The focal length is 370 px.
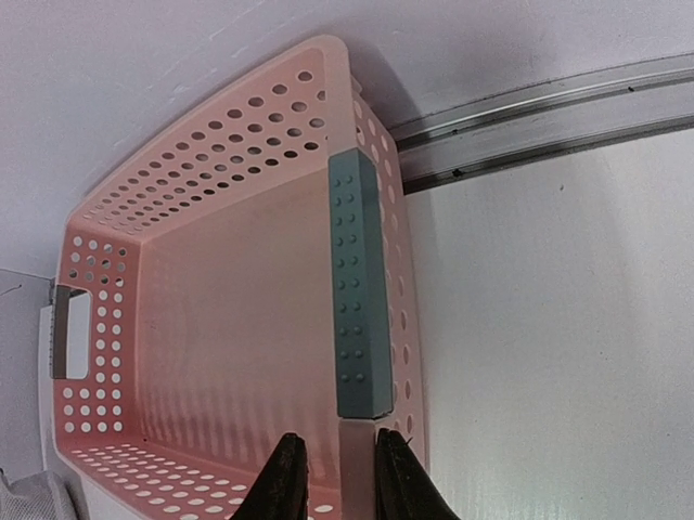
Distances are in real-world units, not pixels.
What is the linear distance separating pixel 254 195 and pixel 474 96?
0.513ft

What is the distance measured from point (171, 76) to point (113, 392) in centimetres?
26.0

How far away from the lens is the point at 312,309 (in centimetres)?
20.5

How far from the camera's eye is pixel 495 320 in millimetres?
155

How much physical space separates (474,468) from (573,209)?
0.125 meters

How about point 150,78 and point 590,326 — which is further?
point 150,78

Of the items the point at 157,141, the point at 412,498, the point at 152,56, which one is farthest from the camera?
the point at 157,141

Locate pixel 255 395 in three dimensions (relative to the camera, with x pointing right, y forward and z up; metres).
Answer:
(-0.052, 0.215, -0.083)

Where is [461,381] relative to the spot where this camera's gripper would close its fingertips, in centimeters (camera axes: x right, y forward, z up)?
(5.4, 6.3, -0.4)

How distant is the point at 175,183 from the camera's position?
0.236 meters

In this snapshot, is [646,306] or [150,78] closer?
[646,306]

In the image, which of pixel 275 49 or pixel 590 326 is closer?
pixel 590 326

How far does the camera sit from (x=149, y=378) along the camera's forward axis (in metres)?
0.281

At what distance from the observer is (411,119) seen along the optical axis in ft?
0.700

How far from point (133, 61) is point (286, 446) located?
0.615ft

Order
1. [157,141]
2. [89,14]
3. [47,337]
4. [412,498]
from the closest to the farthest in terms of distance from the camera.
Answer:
[412,498]
[89,14]
[157,141]
[47,337]

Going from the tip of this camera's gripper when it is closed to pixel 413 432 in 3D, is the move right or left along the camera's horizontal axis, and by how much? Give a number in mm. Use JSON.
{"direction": "right", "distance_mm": 30}

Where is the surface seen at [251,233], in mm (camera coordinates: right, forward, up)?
(-59, 244, 18)

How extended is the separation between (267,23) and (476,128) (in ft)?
0.404

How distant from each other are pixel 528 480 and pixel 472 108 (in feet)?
0.640

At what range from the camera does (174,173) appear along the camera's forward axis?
0.740ft

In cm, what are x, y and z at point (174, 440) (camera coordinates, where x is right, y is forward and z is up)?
(-13.0, 25.0, -14.1)

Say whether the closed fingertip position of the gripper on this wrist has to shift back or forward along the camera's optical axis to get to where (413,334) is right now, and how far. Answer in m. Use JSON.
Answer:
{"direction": "forward", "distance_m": 0.066}

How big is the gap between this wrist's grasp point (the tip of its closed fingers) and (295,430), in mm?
112

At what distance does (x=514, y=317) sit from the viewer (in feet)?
0.494

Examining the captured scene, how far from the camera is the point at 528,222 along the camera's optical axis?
15.5 centimetres

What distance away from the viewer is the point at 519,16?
0.439ft
